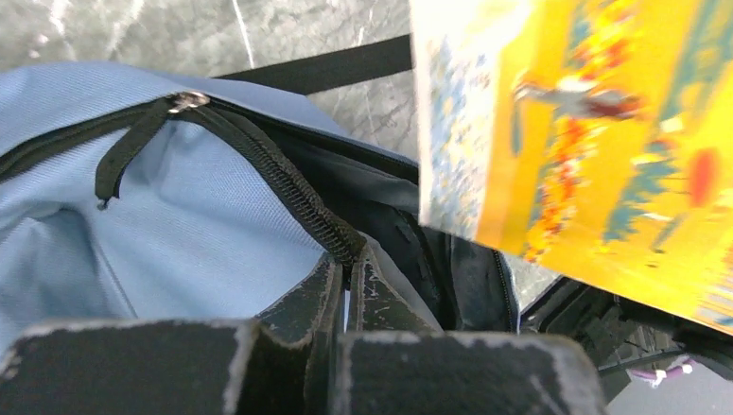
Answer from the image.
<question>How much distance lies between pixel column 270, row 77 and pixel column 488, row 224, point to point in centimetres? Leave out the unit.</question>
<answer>20.0</answer>
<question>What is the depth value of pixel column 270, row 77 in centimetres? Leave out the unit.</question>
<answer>28.4</answer>
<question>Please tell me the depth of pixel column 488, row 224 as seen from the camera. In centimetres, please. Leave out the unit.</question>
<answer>14.8</answer>
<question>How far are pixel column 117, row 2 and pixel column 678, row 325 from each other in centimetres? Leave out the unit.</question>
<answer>45.1</answer>
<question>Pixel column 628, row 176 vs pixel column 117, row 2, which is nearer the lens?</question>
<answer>pixel column 628, row 176</answer>
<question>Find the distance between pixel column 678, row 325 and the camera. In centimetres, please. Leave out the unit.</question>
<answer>30.0</answer>
